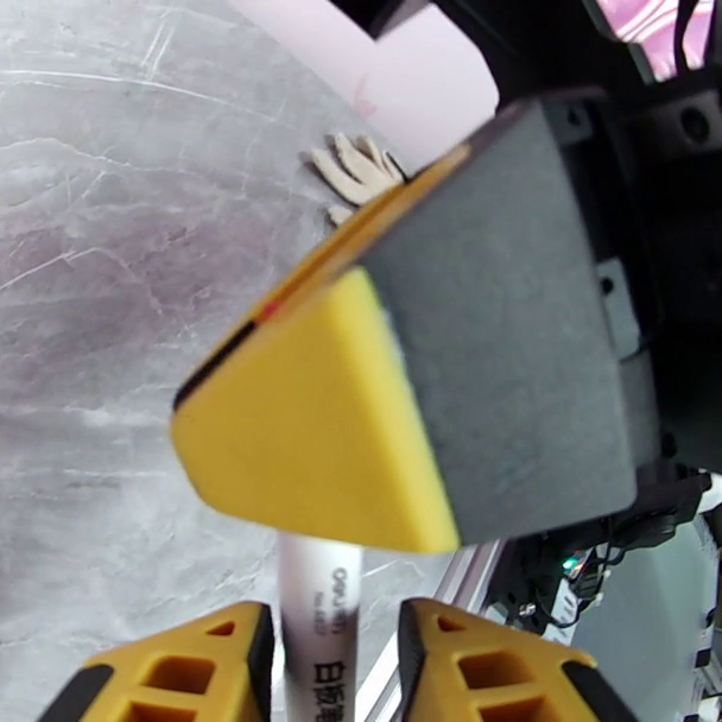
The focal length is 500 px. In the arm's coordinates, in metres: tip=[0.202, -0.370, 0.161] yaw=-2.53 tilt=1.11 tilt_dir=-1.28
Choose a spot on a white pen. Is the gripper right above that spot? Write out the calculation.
White pen: at (317, 618)
Going straight down, the gripper lands at: (352, 618)
Offset right in the image ≈ -0.013 m
Offset up in the image ≈ -0.001 m
Image right, in the arm's axes = (cos(yaw), sin(yaw)) = (cos(-2.53), sin(-2.53)) = (-0.819, -0.574)
Image up, in the arm's axes = (-sin(yaw), cos(yaw)) = (0.574, -0.819)
Move = offset right × image right + offset up × image up = -0.013 × (-0.819, -0.574) + (-0.001) × (0.574, -0.819) = (0.010, 0.008) m
New position = tip + move = (0.202, -0.370) + (0.010, 0.008) = (0.212, -0.362) m
Distance to move = √(0.010² + 0.008²) = 0.013 m
Lined up (within 0.02 m)? 0.013 < 0.02, so yes
